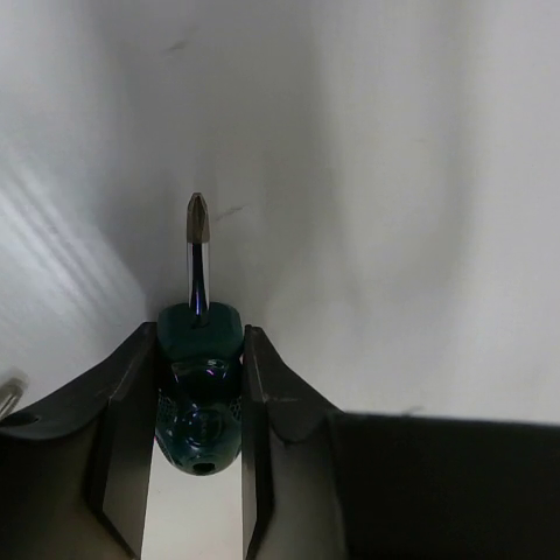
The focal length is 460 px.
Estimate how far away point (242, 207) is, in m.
0.127
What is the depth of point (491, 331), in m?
0.185
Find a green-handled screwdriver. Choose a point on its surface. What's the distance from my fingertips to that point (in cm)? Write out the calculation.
Where the fingertips would meet: at (195, 335), depth ≈ 14.9 cm
Green-handled screwdriver: at (200, 331), depth ≈ 13.0 cm
Ahead = object depth - fingertip depth = 13.0 - 14.9 = -1.9 cm
Right of the fingertips ≈ 0.2 cm
Down from the fingertips ≈ -0.3 cm
Total distance = sqrt(ahead^2 + right^2 + down^2) = sqrt((-1.9)^2 + 0.2^2 + (-0.3)^2) = 1.9 cm
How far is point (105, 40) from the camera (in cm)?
9.4
